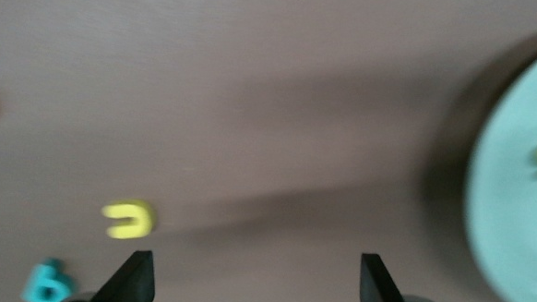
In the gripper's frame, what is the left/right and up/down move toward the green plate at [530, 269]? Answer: You'd move 17.3 centimetres right and 3.8 centimetres down.
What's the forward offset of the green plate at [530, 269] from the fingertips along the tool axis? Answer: About 6.3 centimetres, forward only.
